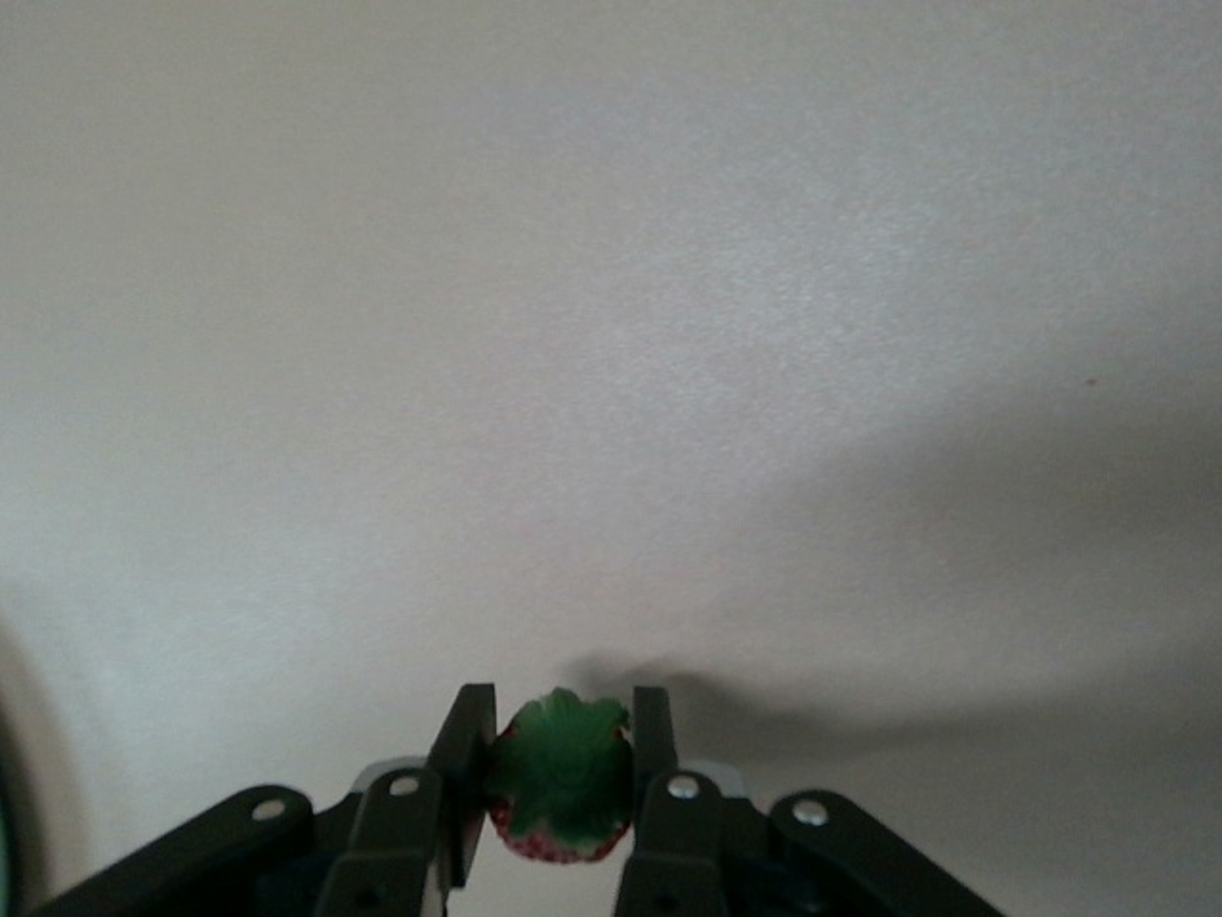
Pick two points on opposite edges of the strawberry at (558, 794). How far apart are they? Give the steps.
Real size ~ 3.1 cm
Endpoints: (558, 688), (558, 862)
Size in pixels = 862 - 688 = 174 px
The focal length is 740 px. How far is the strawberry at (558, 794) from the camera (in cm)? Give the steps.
Distance from the camera = focal length * real size / size in pixels = 740 * 3.1 / 174 = 13.2 cm
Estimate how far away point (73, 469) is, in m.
0.26
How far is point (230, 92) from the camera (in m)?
0.21
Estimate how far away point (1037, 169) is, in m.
0.13
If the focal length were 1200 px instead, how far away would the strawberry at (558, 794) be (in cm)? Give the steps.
Distance from the camera = focal length * real size / size in pixels = 1200 * 3.1 / 174 = 21.4 cm
